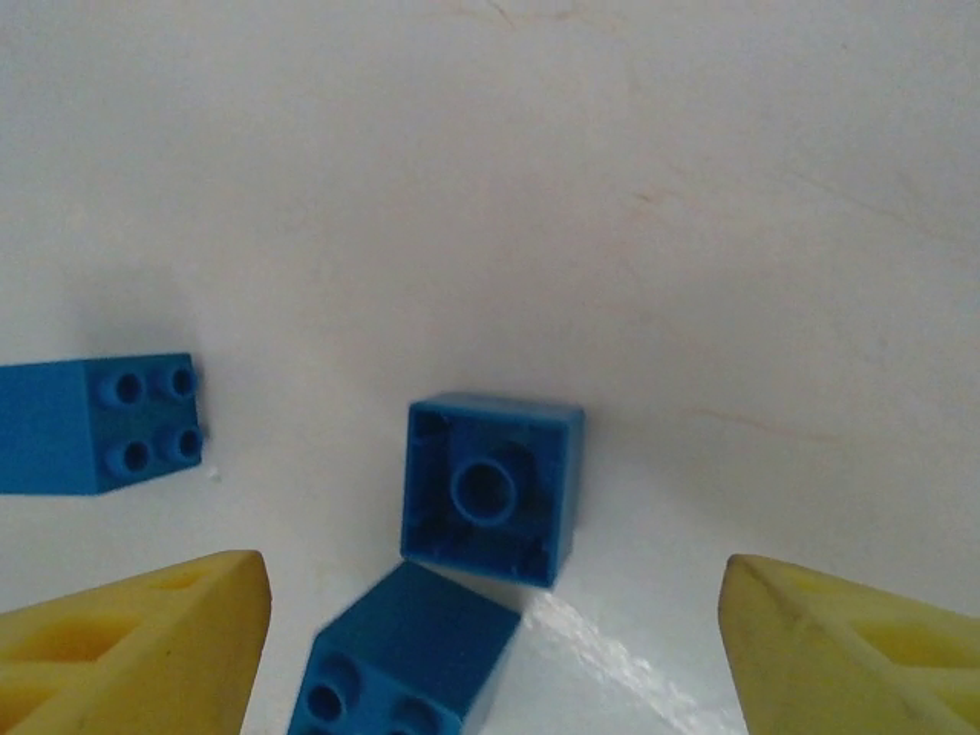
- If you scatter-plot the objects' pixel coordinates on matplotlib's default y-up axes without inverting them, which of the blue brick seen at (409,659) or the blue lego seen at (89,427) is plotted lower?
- The blue lego.
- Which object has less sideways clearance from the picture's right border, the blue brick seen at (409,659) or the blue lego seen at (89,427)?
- The blue brick.
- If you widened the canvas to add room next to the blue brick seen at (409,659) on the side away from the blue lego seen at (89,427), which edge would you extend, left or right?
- Right.
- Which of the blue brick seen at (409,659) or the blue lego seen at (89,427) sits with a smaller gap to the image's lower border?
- The blue brick.
